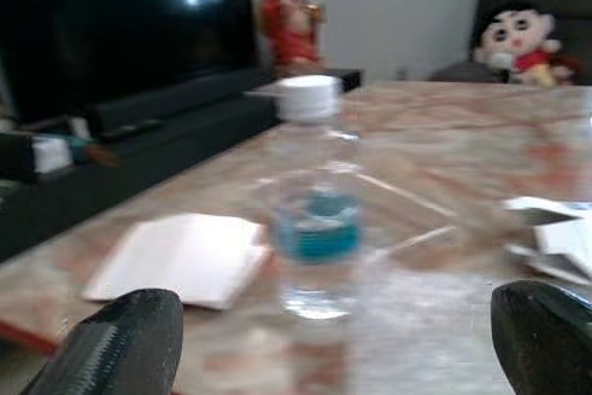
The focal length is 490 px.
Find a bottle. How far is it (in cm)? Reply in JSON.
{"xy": [316, 205], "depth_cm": 26.7}
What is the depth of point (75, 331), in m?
0.076
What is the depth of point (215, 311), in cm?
31.4
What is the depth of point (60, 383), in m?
0.064
